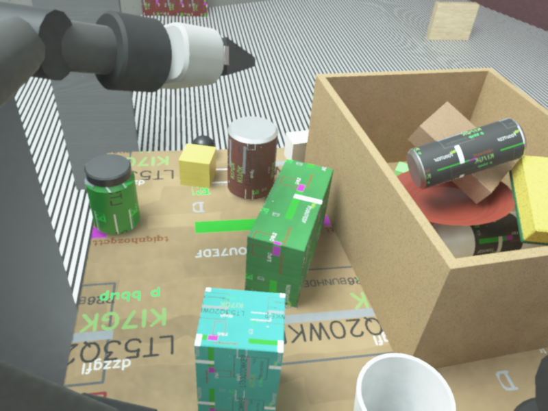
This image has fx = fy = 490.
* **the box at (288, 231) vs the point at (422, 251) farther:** The box at (288, 231).
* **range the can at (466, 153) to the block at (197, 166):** 15.1 inches.
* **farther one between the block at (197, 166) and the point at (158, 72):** The block at (197, 166).
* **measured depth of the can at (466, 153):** 23.0 inches.
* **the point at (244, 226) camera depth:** 27.8 inches.
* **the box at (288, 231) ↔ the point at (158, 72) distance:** 8.8 inches.
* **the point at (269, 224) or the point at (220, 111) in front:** The point at (269, 224).
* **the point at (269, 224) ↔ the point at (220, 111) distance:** 76.5 inches.
